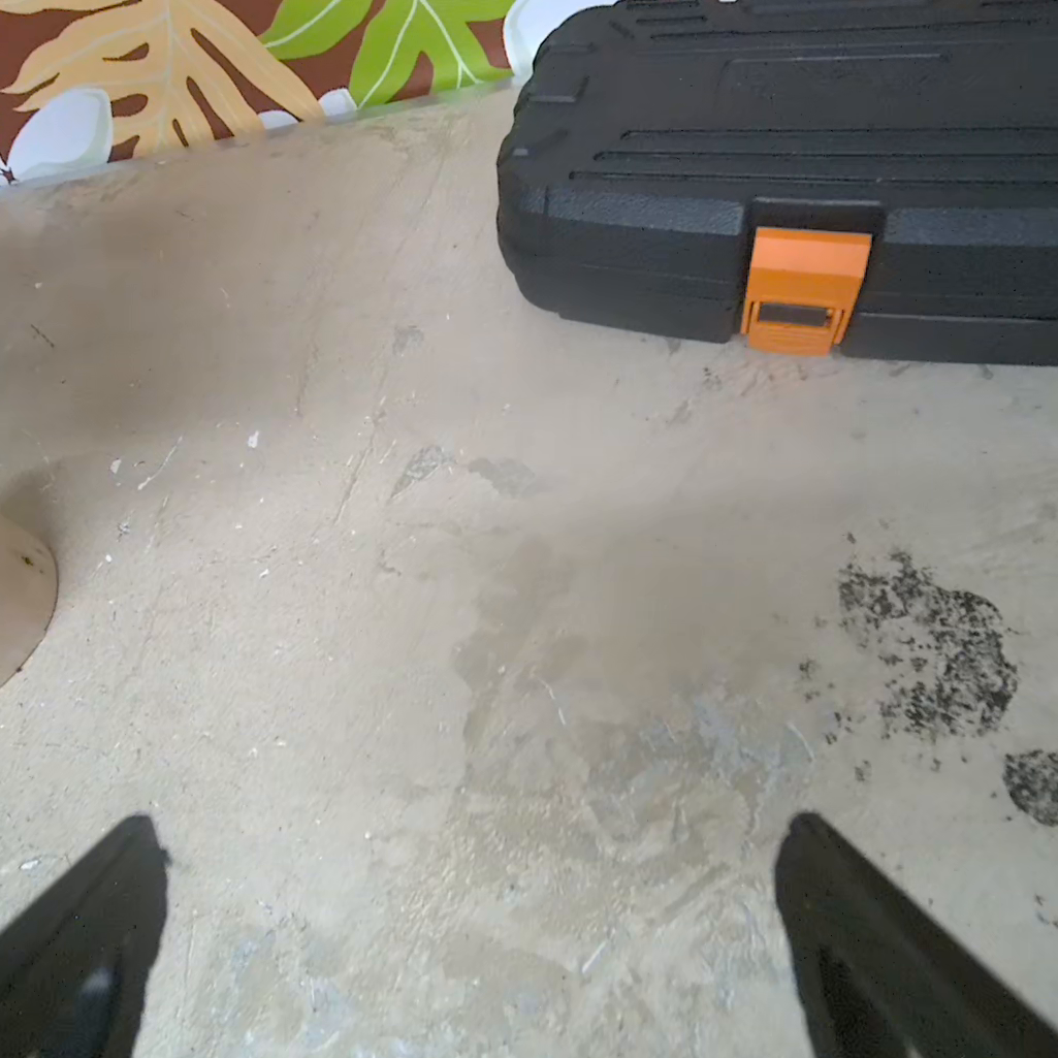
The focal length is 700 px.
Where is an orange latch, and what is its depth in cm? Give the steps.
Position in the image: (808, 280)
Opposite edges: (748, 283), (854, 298)
Span in pixels = √((854 − 748)² + (298 − 283)²) = 107 px
True span ≈ 3.6 cm
Distance = focal length × true span ÷ span in pixels = 700 × 3.6 ÷ 107 = 23.6 cm
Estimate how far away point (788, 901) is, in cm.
9.3
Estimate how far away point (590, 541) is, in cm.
26.5
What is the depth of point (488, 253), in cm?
35.6
